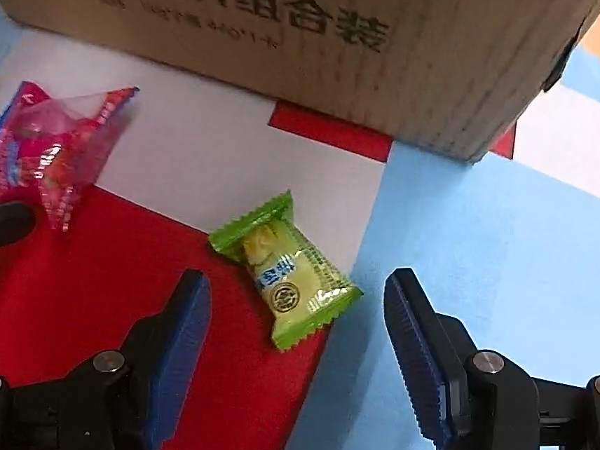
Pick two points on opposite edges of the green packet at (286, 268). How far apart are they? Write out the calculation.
Physical size ≈ 4.2 cm
Edges: (250, 212), (322, 325)
Size in the image = √((322 - 250)² + (325 - 212)²) = 134 px
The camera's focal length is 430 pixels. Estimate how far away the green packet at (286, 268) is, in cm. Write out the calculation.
Distance = focal length × physical size / size in the image = 430 × 4.2 / 134 = 13.5 cm
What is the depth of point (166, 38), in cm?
14.8
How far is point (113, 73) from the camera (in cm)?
17.1
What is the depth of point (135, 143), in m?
0.158
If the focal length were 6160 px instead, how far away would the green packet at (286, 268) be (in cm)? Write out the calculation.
Distance = focal length × physical size / size in the image = 6160 × 4.2 / 134 = 193.1 cm
